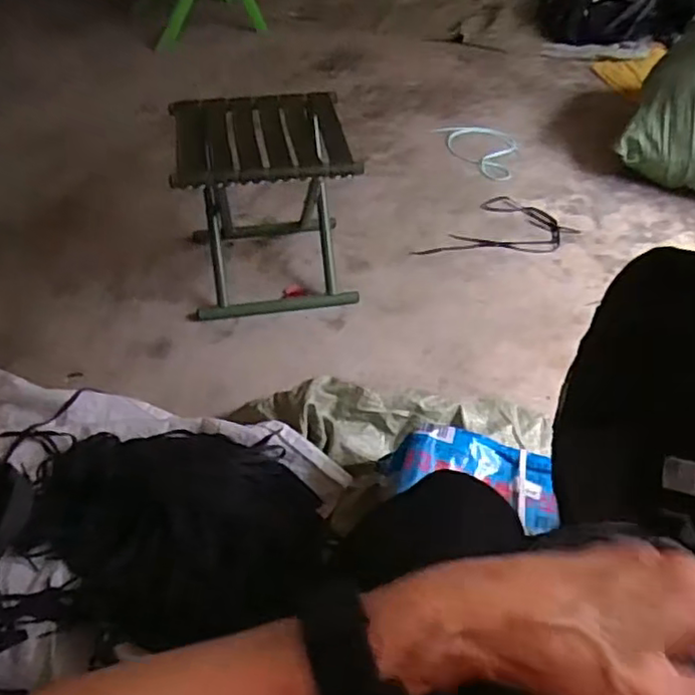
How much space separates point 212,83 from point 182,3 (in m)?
0.243

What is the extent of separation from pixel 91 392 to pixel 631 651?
3.189 ft

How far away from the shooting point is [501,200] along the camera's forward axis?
150.0 cm

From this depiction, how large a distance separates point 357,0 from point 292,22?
27.5cm

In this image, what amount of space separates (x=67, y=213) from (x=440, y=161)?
0.911 m

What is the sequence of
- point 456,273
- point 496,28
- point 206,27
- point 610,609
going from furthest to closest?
point 496,28 > point 206,27 > point 456,273 > point 610,609

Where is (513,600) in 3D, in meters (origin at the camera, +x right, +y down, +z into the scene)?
(0.057, 0.087, 0.222)

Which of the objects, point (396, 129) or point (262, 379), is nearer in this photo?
point (262, 379)

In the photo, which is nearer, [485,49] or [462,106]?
[462,106]

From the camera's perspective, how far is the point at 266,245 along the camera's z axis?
151.9cm

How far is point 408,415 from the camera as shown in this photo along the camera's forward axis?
94.6 centimetres

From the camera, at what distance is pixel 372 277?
132.5 centimetres

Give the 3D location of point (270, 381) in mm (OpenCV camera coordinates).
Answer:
(-135, 59, 1136)

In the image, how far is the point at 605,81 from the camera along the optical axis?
2.002 meters

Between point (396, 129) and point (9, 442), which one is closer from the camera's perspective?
point (9, 442)

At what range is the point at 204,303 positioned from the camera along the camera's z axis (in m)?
1.246

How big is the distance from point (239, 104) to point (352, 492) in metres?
0.720

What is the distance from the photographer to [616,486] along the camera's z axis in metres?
0.542

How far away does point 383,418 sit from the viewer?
3.127 feet

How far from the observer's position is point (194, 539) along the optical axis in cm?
79.9

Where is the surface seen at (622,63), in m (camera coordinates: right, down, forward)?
(0.881, -0.910, 2.071)

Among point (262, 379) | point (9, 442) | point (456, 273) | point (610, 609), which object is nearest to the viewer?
point (610, 609)

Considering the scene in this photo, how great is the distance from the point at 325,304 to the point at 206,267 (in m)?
0.294
